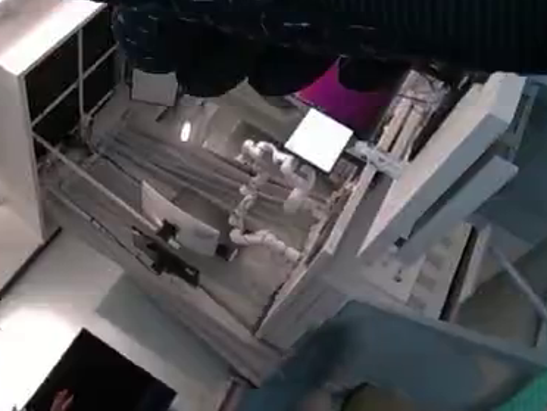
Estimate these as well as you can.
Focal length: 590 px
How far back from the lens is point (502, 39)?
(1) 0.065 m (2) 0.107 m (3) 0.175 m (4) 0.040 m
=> (1) 0.065 m
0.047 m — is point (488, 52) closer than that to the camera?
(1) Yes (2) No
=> (2) No
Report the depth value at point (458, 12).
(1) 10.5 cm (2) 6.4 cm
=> (2) 6.4 cm
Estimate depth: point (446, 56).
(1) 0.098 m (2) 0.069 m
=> (2) 0.069 m
